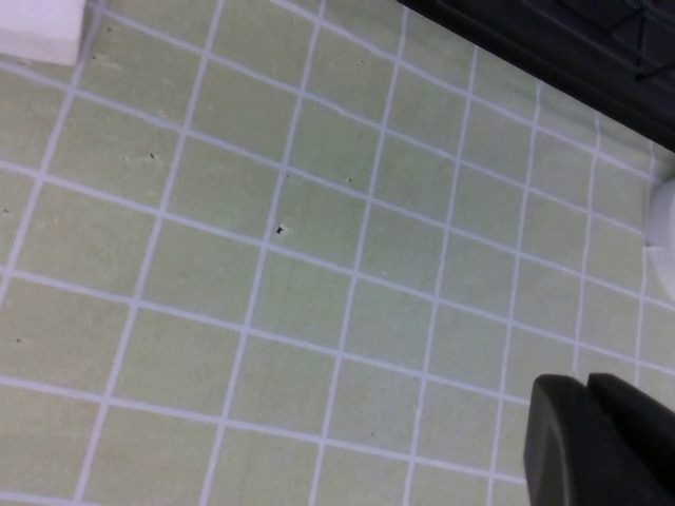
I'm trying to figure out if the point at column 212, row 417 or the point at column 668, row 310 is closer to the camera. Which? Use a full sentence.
In the comparison between the point at column 212, row 417 and the point at column 668, row 310, the closer to the camera is the point at column 212, row 417.
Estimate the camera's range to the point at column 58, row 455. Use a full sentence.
The point at column 58, row 455 appears at a camera distance of 0.241 meters.
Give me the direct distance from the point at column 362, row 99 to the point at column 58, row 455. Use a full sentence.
Going straight from the point at column 362, row 99 to the point at column 58, row 455 covers 0.216 meters.
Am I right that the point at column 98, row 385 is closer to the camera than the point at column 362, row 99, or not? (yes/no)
Yes.
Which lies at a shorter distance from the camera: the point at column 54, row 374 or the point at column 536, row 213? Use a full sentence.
Between the point at column 54, row 374 and the point at column 536, row 213, the one closer to the camera is the point at column 54, row 374.
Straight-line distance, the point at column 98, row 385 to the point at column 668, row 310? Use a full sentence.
The distance separating the point at column 98, row 385 and the point at column 668, row 310 is roughly 0.328 meters.
